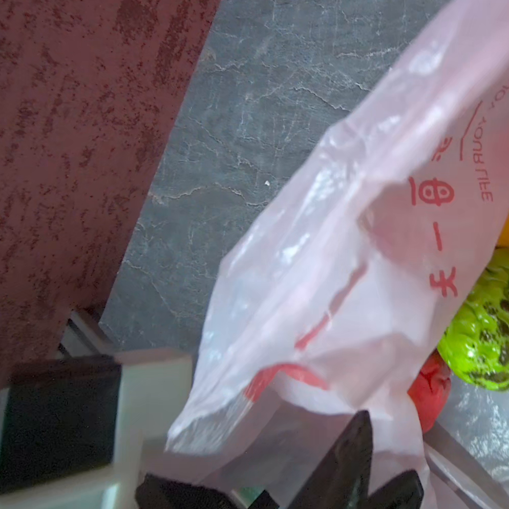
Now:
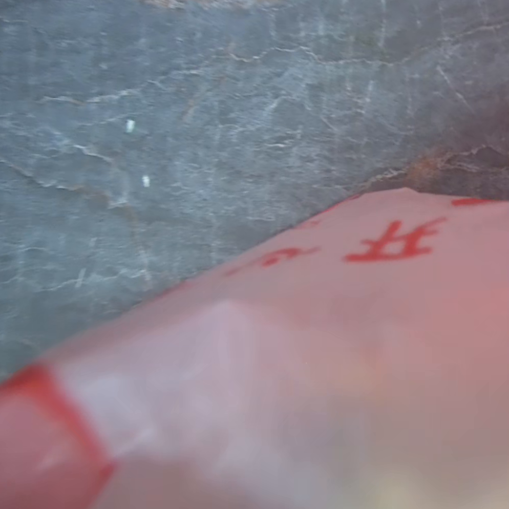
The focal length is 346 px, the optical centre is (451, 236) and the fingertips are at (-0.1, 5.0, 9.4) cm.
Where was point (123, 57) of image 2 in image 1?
[390, 27]
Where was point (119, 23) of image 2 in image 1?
[390, 5]
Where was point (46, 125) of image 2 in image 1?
[340, 70]
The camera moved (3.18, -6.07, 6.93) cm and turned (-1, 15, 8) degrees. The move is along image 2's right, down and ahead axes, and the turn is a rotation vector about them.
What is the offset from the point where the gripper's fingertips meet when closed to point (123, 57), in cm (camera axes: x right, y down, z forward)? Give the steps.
In image 1: (390, 27)
Lens distortion: small
With the camera's turn undone = (390, 27) rotated by (1, -15, -8) degrees = (255, 16)
Shift in x = 255 - 123 = 132 px
Pixels from centre = 255 - 451 = -196 px
Depth = (focal length · move right - pixels from centre · move ahead) / shift = (346 · 3.18 - (-196) · 6.93) / 132 = (1100.28 - (-1358.28)) / 132 = 2458.56 / 132 = 18.6 cm
Right of the camera ≈ -17.7 cm
Down from the camera ≈ -9.0 cm
From the fingertips = (right, down, depth) - fingertips = (-17.7, -9.0, 18.6) - (-0.1, 5.0, 9.4) = (-17.6, -14.0, 9.2) cm
Is that point where the fingertips would close? no
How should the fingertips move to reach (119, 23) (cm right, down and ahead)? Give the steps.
In image 1: (390, 5)
Lens distortion: small
With the camera's turn undone = (390, 5) rotated by (1, -15, -8) degrees = (251, -9)
Shift in x = 251 - 119 = 132 px
Pixels from centre = 251 - 451 = -200 px
Depth = (focal length · move right - pixels from centre · move ahead) / shift = (346 · 3.18 - (-200) · 6.93) / 132 = (1100.28 - (-1386)) / 132 = 2486.28 / 132 = 18.8 cm
Right of the camera ≈ -18.1 cm
Down from the camera ≈ -10.8 cm
From the fingertips = (right, down, depth) - fingertips = (-18.1, -10.8, 18.8) - (-0.1, 5.0, 9.4) = (-18.0, -15.8, 9.4) cm
Is that point where the fingertips would close? no
